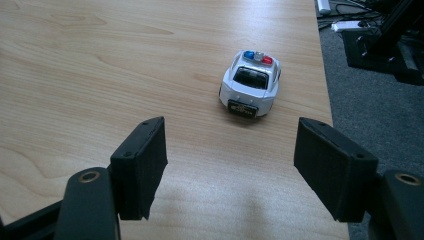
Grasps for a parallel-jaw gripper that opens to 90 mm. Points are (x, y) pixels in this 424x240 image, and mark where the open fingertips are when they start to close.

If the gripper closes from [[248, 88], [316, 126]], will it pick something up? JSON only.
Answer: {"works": false, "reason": "finger_hits_object"}

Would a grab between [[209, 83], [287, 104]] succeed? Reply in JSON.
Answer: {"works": true}

